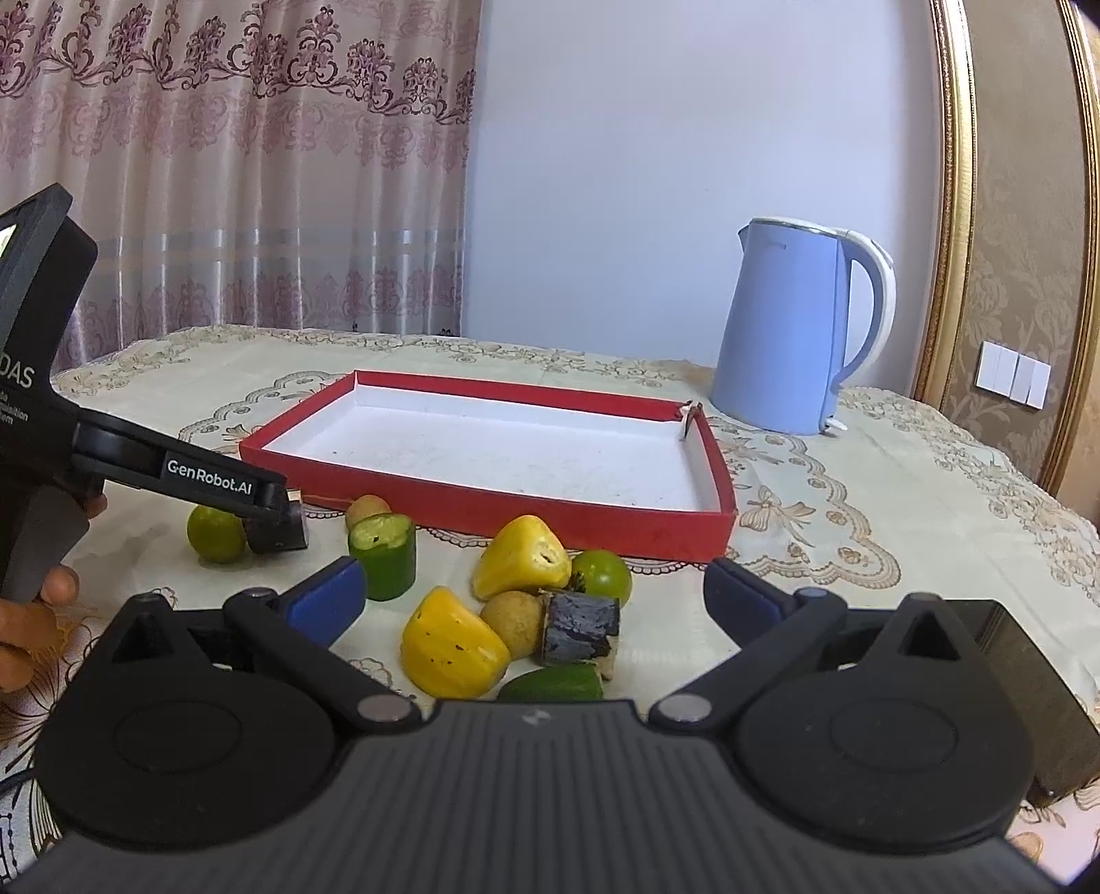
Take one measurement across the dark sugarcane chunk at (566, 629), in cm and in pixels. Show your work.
Physical size: about 2.7 cm
Opposite edges: (543, 625), (610, 637)
Size in pixels = sqrt((610 - 543)^2 + (637 - 625)^2) = 68 px
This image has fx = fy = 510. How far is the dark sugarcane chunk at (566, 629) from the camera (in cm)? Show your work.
Depth = focal length * physical size / size in pixels = 510 * 2.7 / 68 = 20.2 cm
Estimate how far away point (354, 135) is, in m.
1.035
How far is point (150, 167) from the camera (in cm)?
72.0
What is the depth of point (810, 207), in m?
0.926
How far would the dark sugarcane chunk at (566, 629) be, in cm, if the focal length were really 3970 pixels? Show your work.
Depth = focal length * physical size / size in pixels = 3970 * 2.7 / 68 = 157.6 cm
